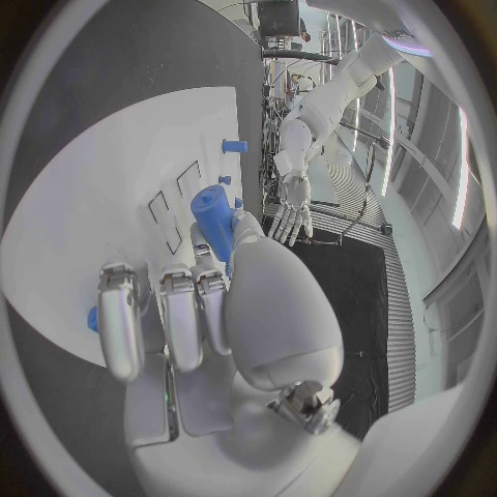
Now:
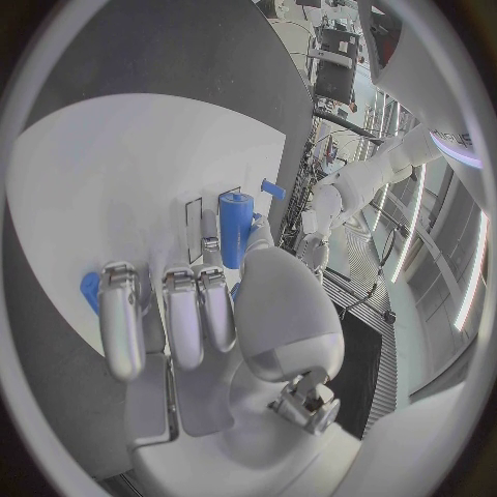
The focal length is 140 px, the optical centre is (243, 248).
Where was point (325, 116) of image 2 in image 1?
[276, 54]
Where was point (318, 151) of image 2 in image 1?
[278, 91]
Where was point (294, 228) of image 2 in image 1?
[273, 176]
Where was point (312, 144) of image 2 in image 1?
[269, 86]
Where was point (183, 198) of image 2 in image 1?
[146, 199]
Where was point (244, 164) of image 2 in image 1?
[198, 135]
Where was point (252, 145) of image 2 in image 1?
[200, 114]
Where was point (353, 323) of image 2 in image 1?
[352, 246]
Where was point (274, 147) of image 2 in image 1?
[226, 104]
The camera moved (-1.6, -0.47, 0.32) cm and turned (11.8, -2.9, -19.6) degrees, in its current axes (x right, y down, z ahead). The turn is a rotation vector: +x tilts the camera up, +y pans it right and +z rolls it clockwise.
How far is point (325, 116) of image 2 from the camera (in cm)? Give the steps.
Same point in image 1: (276, 54)
Lens distortion: too large to triangulate
Estimated depth ≈ 43.6 cm
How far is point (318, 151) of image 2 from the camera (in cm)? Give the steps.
Same point in image 1: (278, 91)
Lens distortion: too large to triangulate
Estimated depth ≈ 74.1 cm
